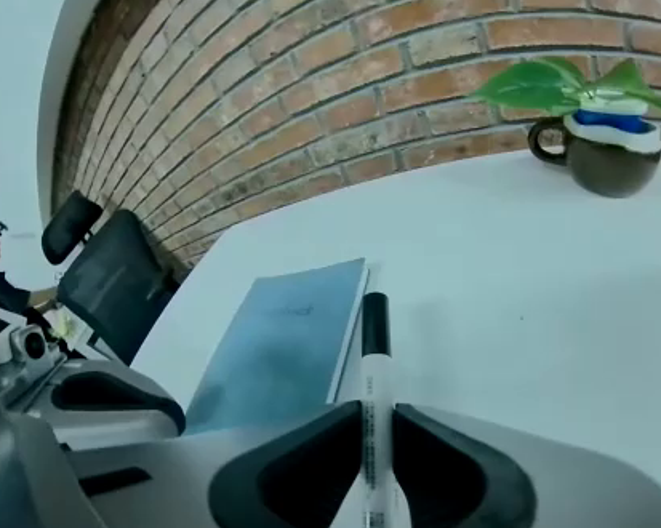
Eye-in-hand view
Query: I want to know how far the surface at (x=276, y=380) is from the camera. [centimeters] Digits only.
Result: 17.0
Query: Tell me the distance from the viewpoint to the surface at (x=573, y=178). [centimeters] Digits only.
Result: 16.8
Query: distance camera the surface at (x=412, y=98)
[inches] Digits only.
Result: 14.1
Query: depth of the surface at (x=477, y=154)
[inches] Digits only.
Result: 14.7
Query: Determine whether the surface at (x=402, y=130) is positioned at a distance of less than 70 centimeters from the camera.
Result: Yep
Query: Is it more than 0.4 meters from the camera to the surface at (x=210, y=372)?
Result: Nope
